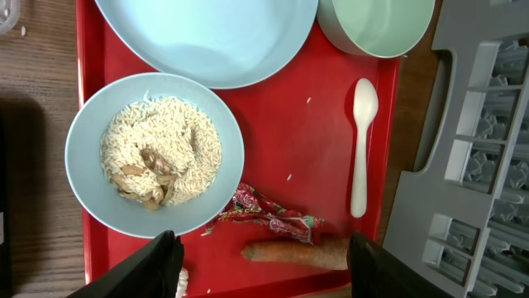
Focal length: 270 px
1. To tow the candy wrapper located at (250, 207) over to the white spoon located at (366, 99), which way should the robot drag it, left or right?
right
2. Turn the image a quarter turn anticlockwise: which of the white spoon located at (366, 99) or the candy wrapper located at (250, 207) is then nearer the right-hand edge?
the candy wrapper
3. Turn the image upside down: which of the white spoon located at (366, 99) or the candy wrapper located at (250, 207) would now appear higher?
the candy wrapper
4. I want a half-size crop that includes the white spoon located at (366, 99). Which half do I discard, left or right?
left
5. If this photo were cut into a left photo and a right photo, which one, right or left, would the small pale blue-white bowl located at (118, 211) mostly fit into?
left
